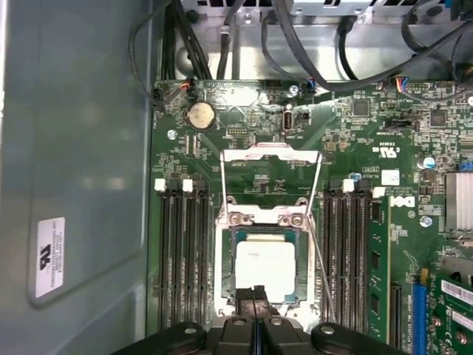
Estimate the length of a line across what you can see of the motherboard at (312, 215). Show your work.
Physical span ≈ 18.4 cm
Endpoints: (309, 329), (316, 87)
Apparent span = sqrt((316 - 309)^2 + (329 - 87)^2) = 242 px
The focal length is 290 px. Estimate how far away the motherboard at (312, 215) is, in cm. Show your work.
Depth = focal length * physical span / apparent span = 290 * 18.4 / 242 = 22.0 cm
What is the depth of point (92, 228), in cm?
15.1
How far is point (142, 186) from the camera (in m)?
0.22
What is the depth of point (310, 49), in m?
0.24
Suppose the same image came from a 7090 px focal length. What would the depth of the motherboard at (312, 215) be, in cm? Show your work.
Depth = focal length * physical span / apparent span = 7090 * 18.4 / 242 = 539.1 cm
